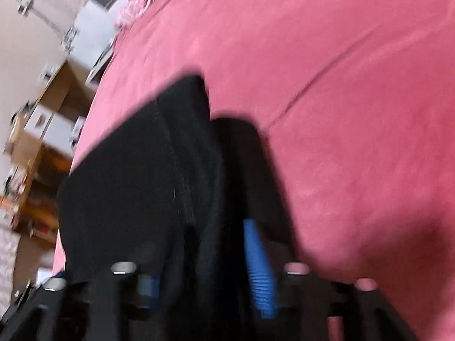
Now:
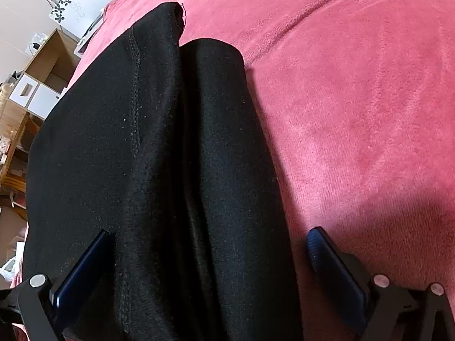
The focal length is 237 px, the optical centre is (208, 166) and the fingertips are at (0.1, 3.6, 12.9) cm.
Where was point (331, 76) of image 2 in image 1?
[334, 145]
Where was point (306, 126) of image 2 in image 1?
[313, 189]
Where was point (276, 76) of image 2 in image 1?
[289, 144]
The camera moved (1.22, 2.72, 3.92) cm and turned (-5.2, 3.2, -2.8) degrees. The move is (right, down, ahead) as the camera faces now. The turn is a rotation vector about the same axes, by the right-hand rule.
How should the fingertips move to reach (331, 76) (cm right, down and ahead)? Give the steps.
Match in image 1: (334, 145)
Lens distortion: too large to triangulate
Depth: about 11.7 cm
Right of the camera: about 7.2 cm
Down from the camera: about -5.3 cm
From the fingertips = (right, down, depth) - fingertips = (7.2, -5.3, 11.7) - (0.1, 3.6, 12.9) = (7.1, -8.9, -1.2) cm
Between the fingers? no
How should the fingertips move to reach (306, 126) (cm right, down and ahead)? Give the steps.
Match in image 1: (313, 189)
Lens distortion: too large to triangulate
Depth: about 11.8 cm
Right of the camera: about 5.3 cm
Down from the camera: about -2.1 cm
From the fingertips = (right, down, depth) - fingertips = (5.3, -2.1, 11.8) - (0.1, 3.6, 12.9) = (5.2, -5.7, -1.1) cm
Between the fingers? no
